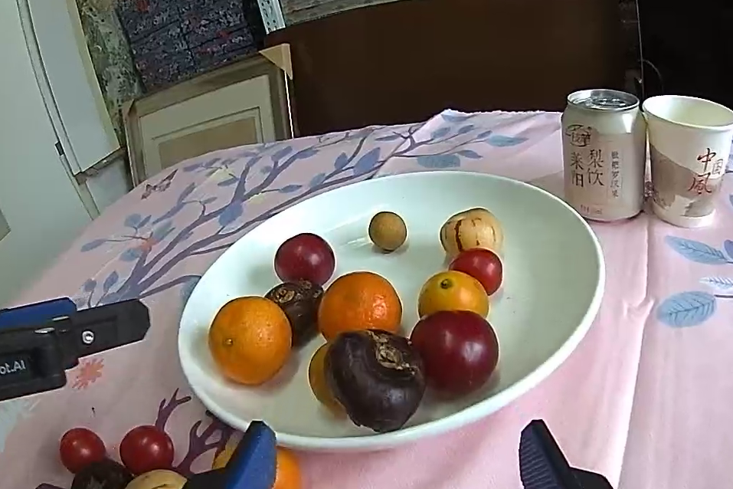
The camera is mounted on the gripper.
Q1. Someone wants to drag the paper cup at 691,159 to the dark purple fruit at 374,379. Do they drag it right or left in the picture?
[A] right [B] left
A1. [B]

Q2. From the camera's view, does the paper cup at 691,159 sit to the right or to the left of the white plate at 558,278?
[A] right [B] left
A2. [A]

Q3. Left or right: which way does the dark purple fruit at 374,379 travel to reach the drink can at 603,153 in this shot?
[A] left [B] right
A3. [B]

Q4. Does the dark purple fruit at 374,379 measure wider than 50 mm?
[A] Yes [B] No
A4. [B]

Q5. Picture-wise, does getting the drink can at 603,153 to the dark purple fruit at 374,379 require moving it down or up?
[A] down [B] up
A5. [A]

